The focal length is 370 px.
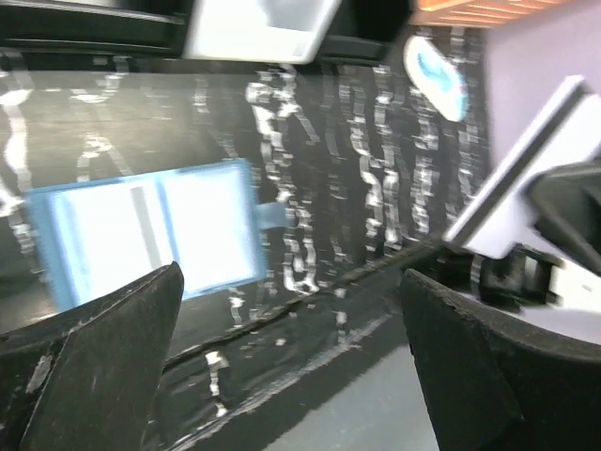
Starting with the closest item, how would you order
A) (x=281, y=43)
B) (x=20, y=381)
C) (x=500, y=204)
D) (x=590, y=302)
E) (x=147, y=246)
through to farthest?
(x=20, y=381)
(x=500, y=204)
(x=147, y=246)
(x=281, y=43)
(x=590, y=302)

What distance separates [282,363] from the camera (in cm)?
37.3

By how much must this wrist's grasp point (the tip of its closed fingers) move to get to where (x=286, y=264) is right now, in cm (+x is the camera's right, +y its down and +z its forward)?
(-0.5, 1.7, 22.0)

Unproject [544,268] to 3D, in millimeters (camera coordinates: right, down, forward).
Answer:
(308, 49, 448)

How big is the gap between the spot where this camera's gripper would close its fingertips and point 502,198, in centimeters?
11.2

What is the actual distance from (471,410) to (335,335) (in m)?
0.34

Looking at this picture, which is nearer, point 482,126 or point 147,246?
point 147,246

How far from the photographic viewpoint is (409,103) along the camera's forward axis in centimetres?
50.3

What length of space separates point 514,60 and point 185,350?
2.407 feet

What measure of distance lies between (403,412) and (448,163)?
1.247ft

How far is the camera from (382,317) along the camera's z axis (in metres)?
0.48

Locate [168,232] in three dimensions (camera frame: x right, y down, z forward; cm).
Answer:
(-9.5, 0.3, 27.8)

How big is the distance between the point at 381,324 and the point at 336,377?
96 millimetres

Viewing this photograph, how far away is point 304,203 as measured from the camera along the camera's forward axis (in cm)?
38.3

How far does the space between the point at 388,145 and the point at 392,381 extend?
0.32 meters

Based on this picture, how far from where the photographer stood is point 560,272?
0.44 metres

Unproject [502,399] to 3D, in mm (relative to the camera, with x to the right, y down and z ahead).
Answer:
(43, 35, 75)

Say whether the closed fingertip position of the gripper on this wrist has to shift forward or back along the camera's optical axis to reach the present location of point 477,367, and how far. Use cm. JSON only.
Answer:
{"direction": "back", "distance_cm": 6.4}

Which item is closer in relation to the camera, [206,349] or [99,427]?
[99,427]

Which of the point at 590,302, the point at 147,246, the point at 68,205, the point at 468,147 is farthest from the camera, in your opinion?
the point at 468,147

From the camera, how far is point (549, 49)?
62.3 centimetres

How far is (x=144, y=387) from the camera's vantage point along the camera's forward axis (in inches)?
4.46

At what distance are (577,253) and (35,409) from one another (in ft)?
0.78

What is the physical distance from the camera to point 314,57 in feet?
1.11

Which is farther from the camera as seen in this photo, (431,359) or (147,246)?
(147,246)

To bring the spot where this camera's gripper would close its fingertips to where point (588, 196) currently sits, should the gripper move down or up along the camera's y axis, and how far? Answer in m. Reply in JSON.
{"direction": "up", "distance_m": 0.035}

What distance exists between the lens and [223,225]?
0.31m
